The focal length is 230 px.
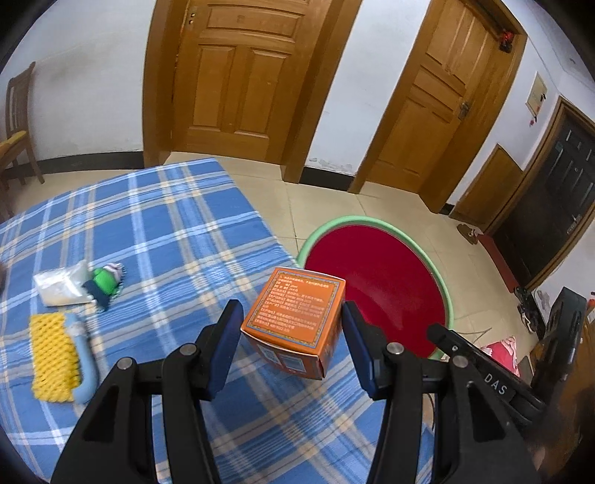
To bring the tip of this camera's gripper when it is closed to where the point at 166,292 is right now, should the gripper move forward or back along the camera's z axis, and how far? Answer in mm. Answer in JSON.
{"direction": "forward", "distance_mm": 48}

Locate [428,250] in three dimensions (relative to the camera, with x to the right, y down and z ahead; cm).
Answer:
(89.3, 2.8, 133.6)

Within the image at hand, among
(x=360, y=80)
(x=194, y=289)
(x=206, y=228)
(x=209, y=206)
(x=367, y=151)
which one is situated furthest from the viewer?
(x=367, y=151)

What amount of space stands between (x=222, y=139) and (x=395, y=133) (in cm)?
120.8

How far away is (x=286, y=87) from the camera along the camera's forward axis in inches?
43.86

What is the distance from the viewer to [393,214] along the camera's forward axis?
149.7 centimetres

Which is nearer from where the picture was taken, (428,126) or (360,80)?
(360,80)

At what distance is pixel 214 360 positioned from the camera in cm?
7.0

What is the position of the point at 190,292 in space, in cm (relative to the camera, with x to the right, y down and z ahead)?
(-9.3, 4.1, 18.7)

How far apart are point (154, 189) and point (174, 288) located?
16.2cm

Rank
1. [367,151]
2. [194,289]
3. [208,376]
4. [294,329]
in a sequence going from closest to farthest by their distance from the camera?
[208,376], [294,329], [194,289], [367,151]

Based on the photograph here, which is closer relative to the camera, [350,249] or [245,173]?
[350,249]

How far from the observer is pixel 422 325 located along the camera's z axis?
314 millimetres

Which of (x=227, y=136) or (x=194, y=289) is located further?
(x=227, y=136)

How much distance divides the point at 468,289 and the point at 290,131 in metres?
1.571

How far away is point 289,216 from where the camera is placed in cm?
118.1

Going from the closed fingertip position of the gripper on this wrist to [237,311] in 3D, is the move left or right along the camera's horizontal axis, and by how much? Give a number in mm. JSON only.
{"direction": "left", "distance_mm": 28}

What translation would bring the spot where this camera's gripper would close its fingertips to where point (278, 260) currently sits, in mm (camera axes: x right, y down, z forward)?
(-17, -20, 108)

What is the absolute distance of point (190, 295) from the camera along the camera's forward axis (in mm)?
184

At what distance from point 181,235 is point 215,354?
0.615ft

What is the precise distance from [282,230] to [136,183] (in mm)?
850

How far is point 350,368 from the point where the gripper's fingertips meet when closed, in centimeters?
10.0

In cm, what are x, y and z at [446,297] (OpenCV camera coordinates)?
(23.0, 7.6, 28.4)

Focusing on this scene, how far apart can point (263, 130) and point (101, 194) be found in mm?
1286

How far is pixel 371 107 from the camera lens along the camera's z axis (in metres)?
1.059

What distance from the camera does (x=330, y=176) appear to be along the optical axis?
139.8 cm

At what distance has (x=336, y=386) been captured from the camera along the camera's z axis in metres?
0.164
